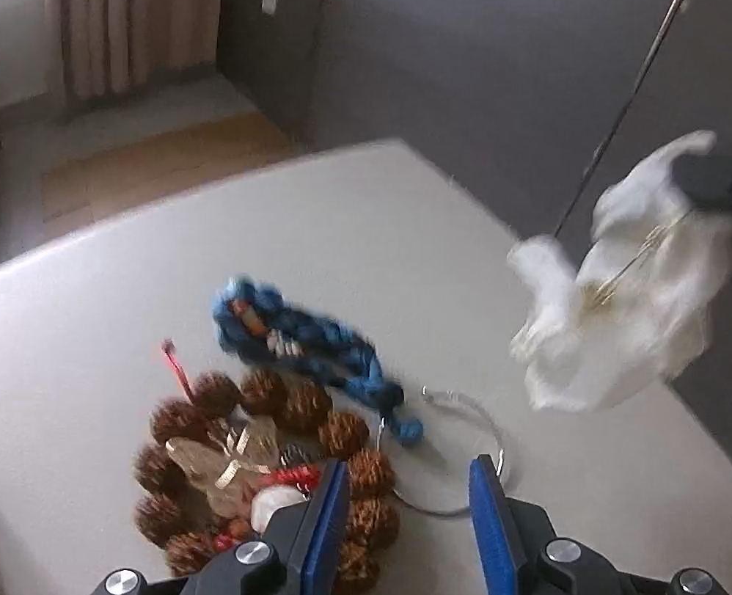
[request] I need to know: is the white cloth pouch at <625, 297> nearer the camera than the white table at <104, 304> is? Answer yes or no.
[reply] yes
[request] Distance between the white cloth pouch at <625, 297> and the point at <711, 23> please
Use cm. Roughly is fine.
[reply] ~49 cm
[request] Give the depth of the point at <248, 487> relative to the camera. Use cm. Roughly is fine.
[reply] 12 cm from the camera.
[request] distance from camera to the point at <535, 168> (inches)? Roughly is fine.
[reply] Roughly 24 in.
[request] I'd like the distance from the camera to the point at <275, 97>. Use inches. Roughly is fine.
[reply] 46 in, roughly.
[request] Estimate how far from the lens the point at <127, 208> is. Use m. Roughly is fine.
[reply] 0.90 m.
